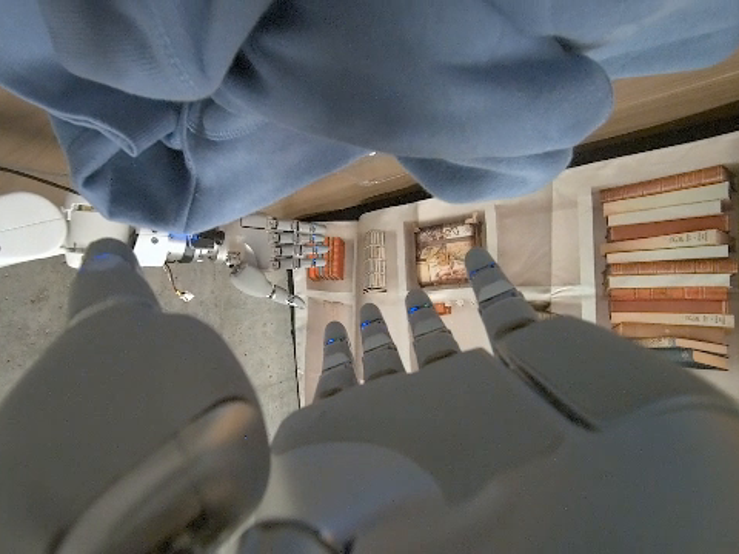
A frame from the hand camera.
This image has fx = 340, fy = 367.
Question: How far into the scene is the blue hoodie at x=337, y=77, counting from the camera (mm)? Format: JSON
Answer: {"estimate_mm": 129}

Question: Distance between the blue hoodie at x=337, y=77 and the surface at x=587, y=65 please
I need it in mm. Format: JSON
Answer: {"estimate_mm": 114}

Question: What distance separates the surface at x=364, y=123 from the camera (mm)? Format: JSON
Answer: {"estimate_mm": 136}

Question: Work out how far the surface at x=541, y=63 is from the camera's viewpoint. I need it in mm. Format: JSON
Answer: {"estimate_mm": 151}

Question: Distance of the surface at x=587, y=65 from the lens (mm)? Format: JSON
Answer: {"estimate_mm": 169}

